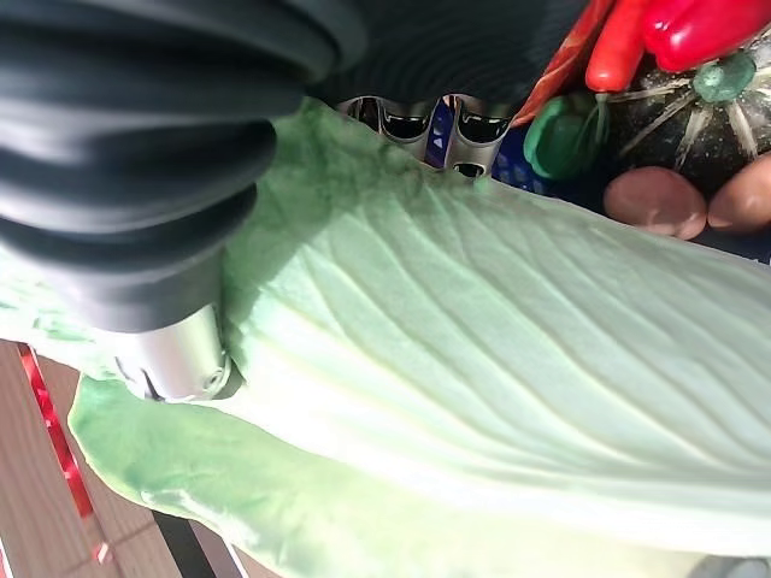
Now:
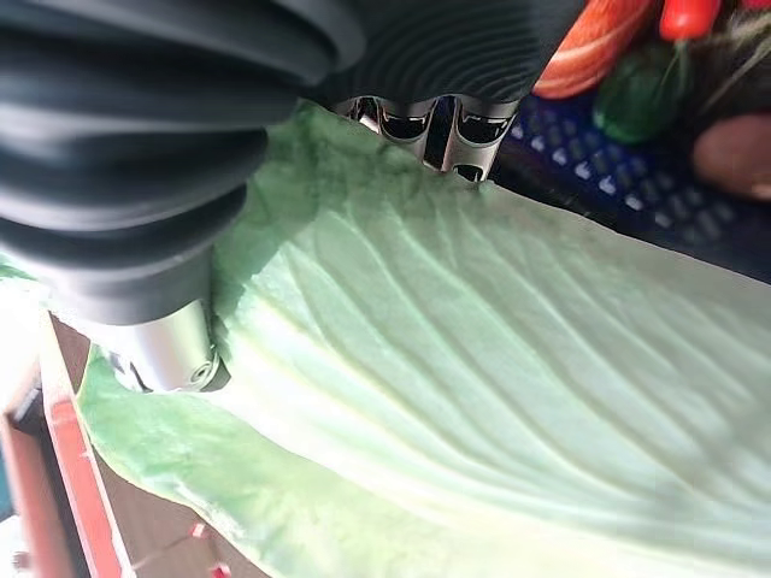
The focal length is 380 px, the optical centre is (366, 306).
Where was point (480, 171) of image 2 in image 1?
on the gripper
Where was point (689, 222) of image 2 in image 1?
hidden
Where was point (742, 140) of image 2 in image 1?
[647, 188]
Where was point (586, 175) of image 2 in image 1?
hidden
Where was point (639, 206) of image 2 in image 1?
hidden
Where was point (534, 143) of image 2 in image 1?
hidden
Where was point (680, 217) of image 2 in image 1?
hidden
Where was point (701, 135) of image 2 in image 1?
[613, 180]
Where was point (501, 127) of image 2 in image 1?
on the gripper
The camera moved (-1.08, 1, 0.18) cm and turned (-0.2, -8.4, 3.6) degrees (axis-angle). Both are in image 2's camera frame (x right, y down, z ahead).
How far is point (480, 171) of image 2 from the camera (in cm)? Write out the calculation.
Match in image 1: it moves with the camera, so can't triangulate
Depth by eye ≈ 12.7 cm
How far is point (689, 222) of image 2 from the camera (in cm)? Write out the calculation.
Match in image 1: hidden, so can't triangulate
Depth by eye ≈ 37.7 cm
